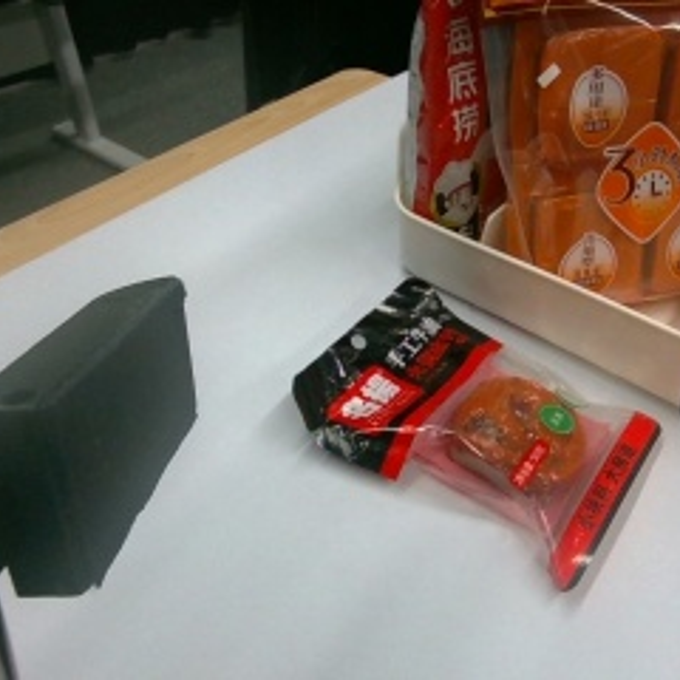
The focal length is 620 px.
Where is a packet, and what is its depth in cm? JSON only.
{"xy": [417, 395], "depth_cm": 29.6}
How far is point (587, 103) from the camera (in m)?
0.292
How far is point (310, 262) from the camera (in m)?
0.390
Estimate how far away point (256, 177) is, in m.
0.463
